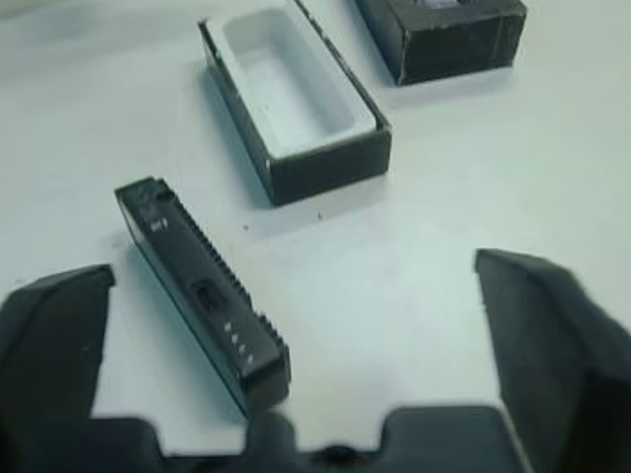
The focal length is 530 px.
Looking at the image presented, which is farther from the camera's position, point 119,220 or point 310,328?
point 119,220

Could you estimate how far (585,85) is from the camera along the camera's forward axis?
0.783ft

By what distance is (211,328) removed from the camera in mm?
145

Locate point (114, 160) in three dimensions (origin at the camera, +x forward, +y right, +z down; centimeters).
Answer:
(22.7, -8.6, -3.2)

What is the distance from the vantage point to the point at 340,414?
0.150 metres

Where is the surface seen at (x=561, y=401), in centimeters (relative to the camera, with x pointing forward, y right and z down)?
(8.3, 3.9, 2.6)

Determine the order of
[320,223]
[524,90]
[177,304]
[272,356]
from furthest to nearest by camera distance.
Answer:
[524,90] > [320,223] > [177,304] > [272,356]

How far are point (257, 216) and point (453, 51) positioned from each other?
11.3cm

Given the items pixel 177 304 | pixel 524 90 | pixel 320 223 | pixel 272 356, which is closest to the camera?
pixel 272 356

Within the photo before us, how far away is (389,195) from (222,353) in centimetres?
9.5

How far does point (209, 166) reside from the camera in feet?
0.724

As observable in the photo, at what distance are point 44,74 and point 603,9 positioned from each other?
27.7 cm

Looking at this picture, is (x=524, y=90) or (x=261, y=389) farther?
(x=524, y=90)

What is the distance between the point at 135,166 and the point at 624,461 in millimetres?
201

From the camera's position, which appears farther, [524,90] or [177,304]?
[524,90]

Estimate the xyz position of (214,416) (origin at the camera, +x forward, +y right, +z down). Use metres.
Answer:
(0.151, -0.030, 0.053)

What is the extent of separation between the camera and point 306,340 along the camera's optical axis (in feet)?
0.545

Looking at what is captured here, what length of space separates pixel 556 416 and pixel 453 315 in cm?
8.5

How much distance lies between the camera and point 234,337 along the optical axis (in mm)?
141

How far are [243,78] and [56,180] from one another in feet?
0.292

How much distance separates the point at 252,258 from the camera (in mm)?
188

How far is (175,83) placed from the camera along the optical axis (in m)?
0.261

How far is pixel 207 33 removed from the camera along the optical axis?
247 millimetres
